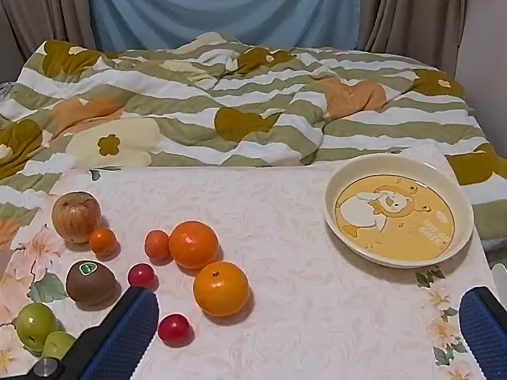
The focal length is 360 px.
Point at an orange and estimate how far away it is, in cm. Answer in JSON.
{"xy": [220, 286], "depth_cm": 33.4}
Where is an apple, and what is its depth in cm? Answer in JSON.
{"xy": [37, 321], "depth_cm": 27.9}
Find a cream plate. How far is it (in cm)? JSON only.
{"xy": [395, 210], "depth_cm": 46.9}
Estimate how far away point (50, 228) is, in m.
0.428
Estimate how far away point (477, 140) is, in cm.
89.3
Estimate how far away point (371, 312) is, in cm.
36.3
